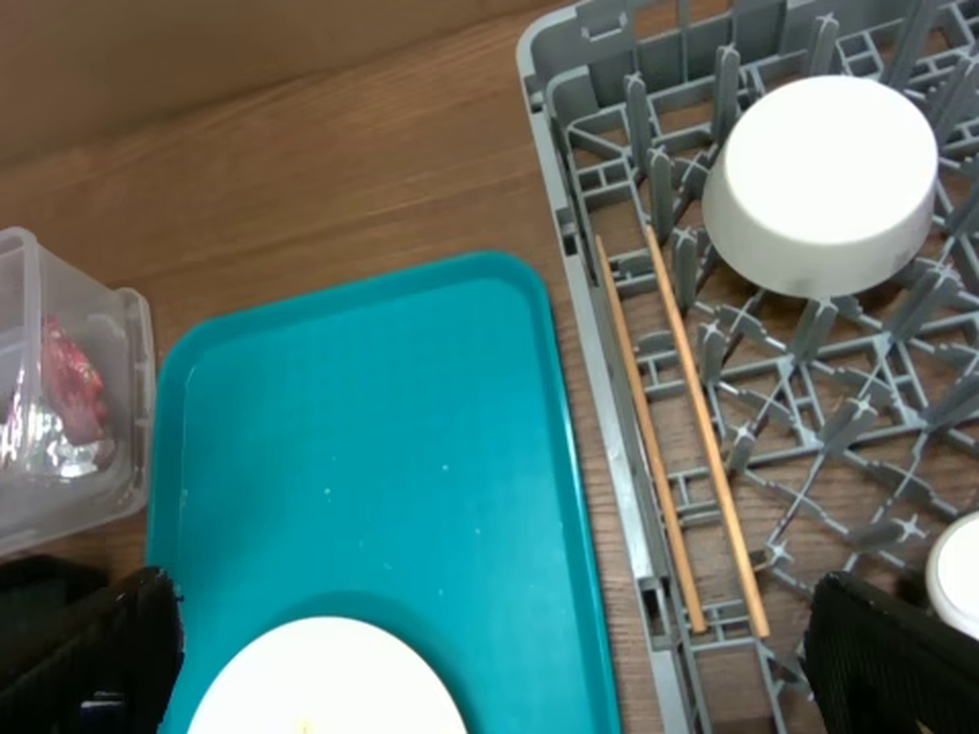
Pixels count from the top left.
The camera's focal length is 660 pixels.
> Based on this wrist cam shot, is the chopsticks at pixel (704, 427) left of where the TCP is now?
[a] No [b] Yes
a
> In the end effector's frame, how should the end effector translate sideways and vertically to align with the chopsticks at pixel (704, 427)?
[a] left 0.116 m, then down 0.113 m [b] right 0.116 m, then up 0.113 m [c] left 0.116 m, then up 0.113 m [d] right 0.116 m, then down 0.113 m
d
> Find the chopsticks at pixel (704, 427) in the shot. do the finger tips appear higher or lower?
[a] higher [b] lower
b
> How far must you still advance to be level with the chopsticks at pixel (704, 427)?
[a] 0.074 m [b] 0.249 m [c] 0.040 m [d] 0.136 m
b
